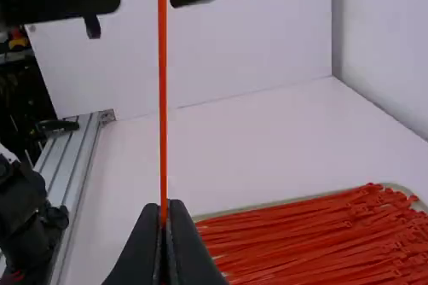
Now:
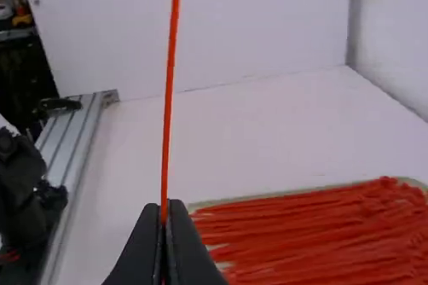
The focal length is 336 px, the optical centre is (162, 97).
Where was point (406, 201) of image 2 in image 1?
[390, 206]
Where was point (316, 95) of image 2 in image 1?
[305, 107]
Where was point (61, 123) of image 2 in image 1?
[60, 144]
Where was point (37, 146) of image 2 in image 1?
[36, 168]
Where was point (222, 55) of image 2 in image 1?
[213, 72]
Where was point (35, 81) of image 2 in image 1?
[32, 103]
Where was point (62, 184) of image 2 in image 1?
[63, 204]
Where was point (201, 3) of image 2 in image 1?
[191, 24]
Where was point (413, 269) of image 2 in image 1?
[396, 270]
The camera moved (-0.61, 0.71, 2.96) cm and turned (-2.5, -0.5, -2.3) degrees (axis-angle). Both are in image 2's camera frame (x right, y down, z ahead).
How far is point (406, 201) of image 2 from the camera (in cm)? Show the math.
In image 1: (390, 206)
Lens distortion: small
With the camera's turn undone = (390, 206) rotated by (2.5, 0.5, 2.3) degrees = (387, 200)
Parallax in x = 387 - 406 = -19 px
Pixels from centre = 387 - 162 = 225 px
Depth = (focal length * move right - pixels from centre * move ahead) / parallax = (336 * (-0.61) - 225 * 2.96) / (-19) = (-204.96 - 666) / (-19) = -870.96 / (-19) = 45.8 cm
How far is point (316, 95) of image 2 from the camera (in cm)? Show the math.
In image 1: (305, 107)
Lens distortion: small
With the camera's turn undone = (305, 107) rotated by (2.5, 0.5, 2.3) degrees = (308, 98)
Parallax in x = 308 - 316 = -8 px, too small to triangulate
Depth ≈ 77.1 cm
